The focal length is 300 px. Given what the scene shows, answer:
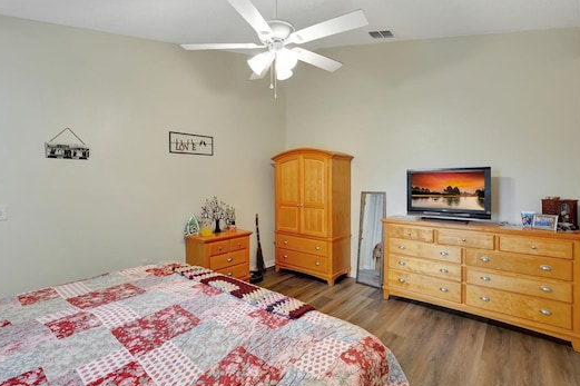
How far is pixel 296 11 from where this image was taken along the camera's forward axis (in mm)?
2688

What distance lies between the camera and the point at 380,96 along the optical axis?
12.7 ft

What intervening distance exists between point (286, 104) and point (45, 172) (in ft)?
10.6

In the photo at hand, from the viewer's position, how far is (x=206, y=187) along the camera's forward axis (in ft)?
12.4

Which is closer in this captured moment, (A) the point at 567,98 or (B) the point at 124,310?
(B) the point at 124,310

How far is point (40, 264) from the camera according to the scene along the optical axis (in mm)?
2599

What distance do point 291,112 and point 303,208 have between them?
162 centimetres

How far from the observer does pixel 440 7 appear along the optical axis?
257 cm

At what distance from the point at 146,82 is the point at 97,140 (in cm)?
79

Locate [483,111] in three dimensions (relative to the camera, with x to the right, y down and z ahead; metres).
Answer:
(2.05, -0.87, 3.21)

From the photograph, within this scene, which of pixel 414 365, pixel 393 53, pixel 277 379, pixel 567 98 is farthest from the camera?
pixel 393 53

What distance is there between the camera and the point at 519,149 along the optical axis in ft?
9.99

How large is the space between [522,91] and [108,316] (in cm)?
389

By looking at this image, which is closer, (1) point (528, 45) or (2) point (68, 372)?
(2) point (68, 372)

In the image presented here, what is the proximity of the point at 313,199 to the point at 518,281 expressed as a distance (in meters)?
2.20

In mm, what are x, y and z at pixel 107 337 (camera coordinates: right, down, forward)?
(-802, 633, 1358)

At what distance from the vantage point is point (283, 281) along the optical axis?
404 centimetres

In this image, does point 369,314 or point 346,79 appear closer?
point 369,314

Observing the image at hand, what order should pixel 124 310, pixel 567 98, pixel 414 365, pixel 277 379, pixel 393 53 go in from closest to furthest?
pixel 277 379 → pixel 124 310 → pixel 414 365 → pixel 567 98 → pixel 393 53

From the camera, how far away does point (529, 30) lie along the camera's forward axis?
291 centimetres

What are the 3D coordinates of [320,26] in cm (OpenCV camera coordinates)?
(17, -96, 171)

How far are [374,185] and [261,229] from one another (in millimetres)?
1739

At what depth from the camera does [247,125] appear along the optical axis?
422cm
